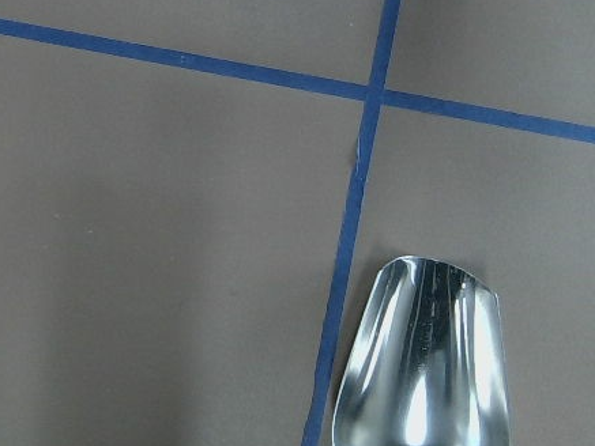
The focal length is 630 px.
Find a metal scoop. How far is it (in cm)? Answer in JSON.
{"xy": [422, 409], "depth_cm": 36.2}
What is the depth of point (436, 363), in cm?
36.6
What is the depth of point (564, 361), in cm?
38.3
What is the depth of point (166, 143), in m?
0.398
